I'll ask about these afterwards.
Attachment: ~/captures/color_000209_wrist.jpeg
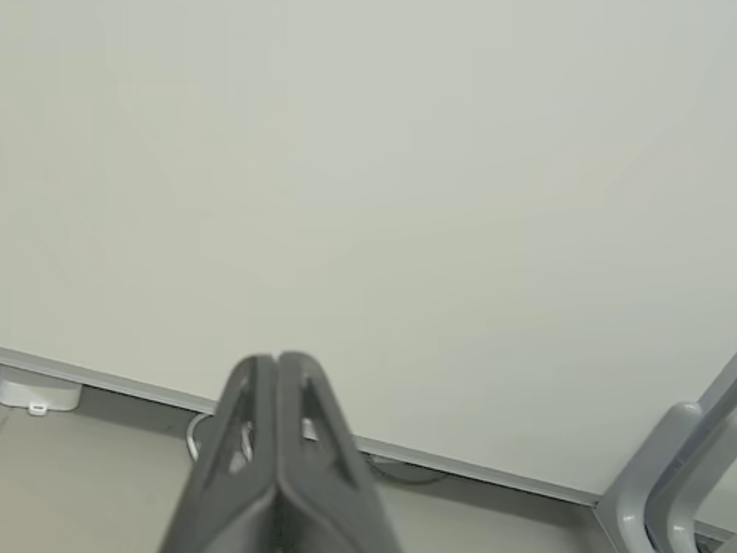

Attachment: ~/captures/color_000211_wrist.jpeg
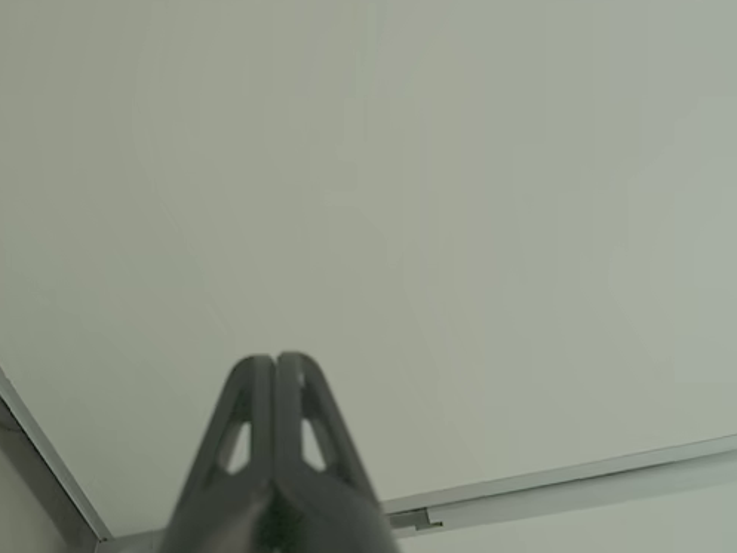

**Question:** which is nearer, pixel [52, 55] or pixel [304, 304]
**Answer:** pixel [52, 55]

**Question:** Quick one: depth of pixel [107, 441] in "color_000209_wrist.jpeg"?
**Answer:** 78.4 centimeters

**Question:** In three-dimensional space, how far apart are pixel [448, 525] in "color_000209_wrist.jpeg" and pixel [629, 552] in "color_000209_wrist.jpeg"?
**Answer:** 21.5 centimeters

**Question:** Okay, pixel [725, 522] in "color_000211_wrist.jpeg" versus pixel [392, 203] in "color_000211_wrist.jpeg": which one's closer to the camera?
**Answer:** pixel [392, 203] in "color_000211_wrist.jpeg"

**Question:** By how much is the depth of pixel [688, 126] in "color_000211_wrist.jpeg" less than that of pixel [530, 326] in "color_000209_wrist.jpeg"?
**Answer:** 11.3 centimeters

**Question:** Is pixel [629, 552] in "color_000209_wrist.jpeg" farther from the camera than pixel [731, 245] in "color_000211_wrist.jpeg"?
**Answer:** yes

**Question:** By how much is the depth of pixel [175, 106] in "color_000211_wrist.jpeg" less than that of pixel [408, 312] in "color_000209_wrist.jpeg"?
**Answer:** 12.5 centimeters

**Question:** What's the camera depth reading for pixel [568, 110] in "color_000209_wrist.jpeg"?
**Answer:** 68.9 centimeters

